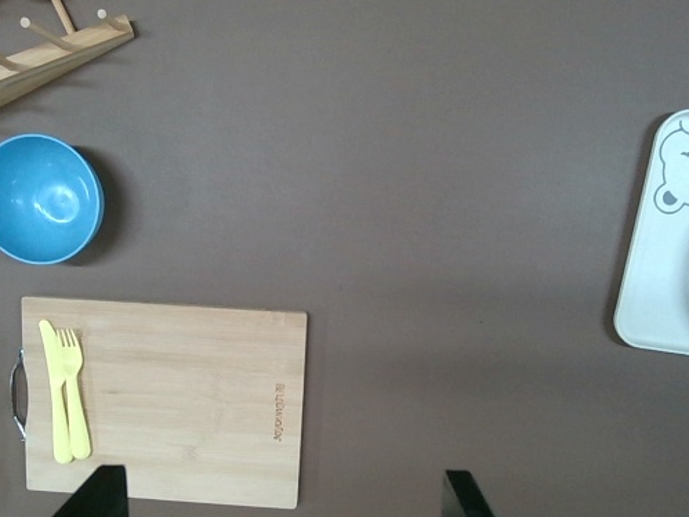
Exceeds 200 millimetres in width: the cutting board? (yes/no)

yes

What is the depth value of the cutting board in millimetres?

619 millimetres

